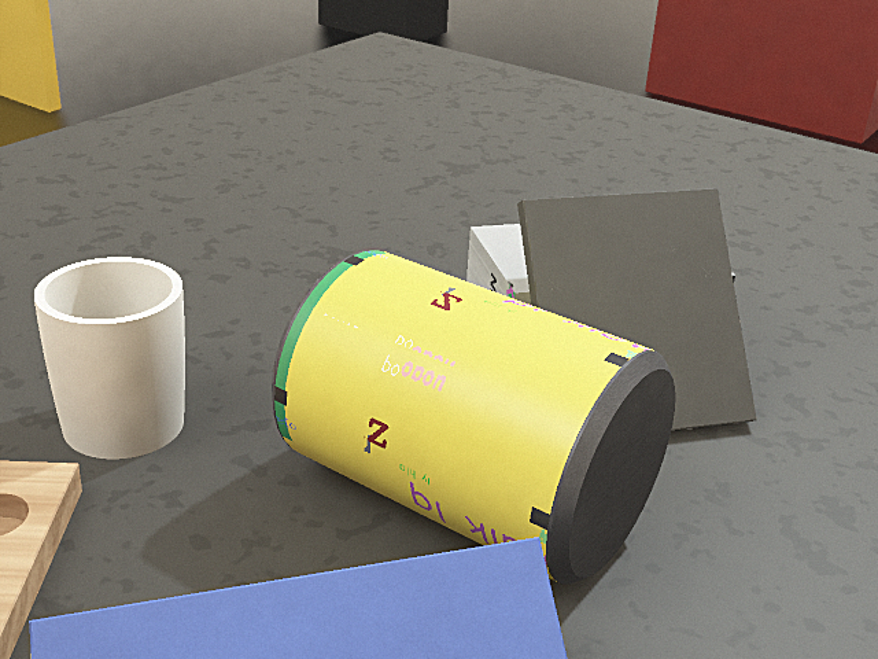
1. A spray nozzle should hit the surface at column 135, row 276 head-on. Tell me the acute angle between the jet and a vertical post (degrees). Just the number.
89
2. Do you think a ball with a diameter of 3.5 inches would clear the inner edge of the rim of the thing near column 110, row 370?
Nope
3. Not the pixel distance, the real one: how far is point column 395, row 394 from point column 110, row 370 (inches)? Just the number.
4.0
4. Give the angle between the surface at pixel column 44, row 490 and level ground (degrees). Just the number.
0
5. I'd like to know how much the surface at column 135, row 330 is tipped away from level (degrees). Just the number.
89
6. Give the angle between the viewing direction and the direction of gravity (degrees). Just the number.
60
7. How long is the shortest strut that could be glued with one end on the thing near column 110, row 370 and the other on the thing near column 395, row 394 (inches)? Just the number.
1.6
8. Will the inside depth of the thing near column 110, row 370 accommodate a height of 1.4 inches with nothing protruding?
Yep
